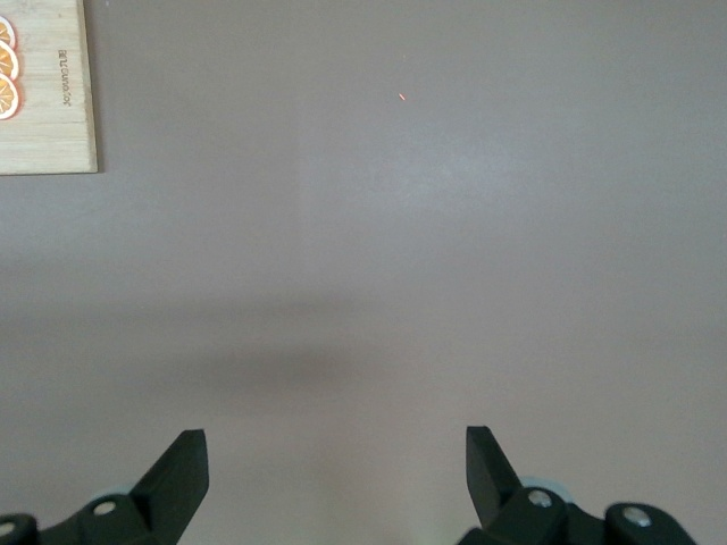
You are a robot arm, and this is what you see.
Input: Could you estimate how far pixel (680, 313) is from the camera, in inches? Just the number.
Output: 24.0
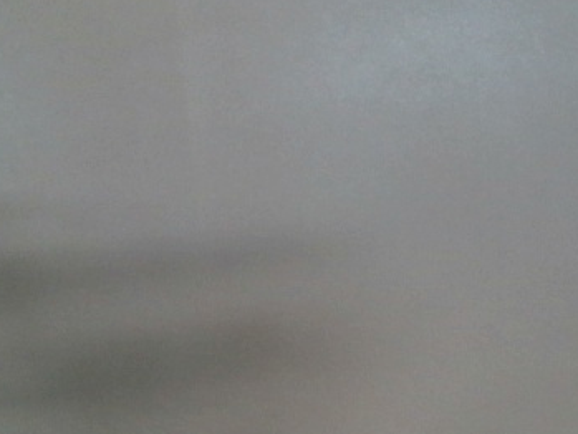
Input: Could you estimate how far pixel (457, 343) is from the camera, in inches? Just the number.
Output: 24.0
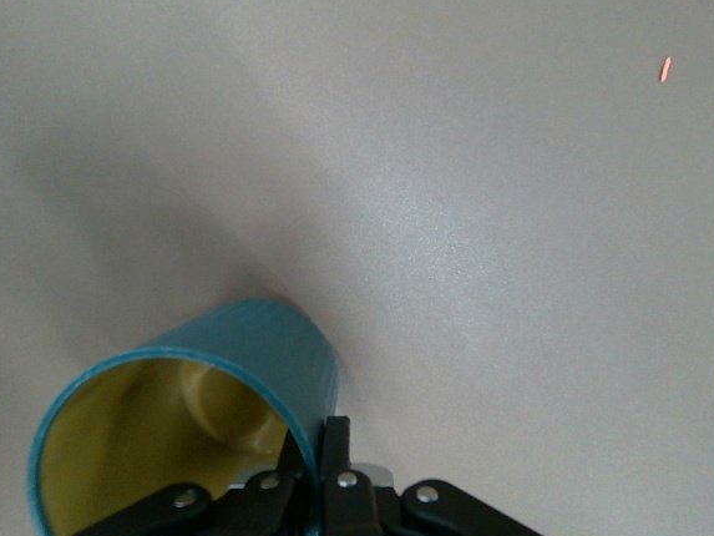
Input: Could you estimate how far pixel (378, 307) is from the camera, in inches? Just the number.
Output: 9.1
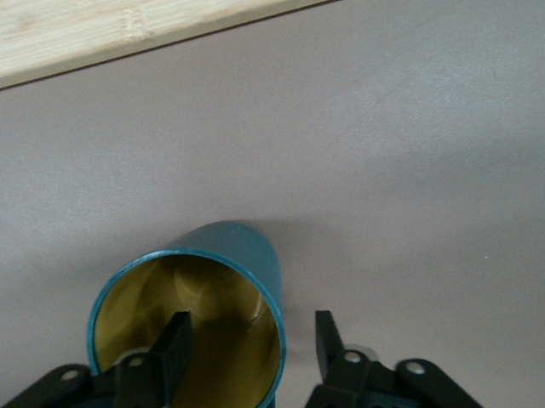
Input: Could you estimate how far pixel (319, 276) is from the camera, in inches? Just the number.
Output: 8.8
